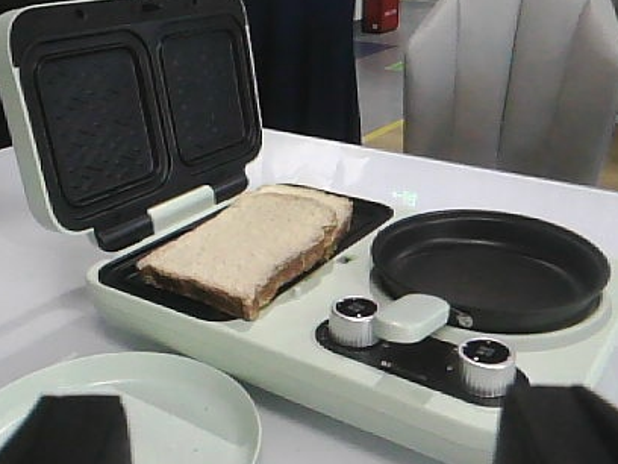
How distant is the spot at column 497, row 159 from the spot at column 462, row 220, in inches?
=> 50.4 inches
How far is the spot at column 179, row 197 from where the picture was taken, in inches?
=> 25.1 inches
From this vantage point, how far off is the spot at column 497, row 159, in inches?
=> 71.9 inches
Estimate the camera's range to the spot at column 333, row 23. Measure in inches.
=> 93.6 inches
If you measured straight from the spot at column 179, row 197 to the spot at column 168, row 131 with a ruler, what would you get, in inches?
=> 2.2 inches
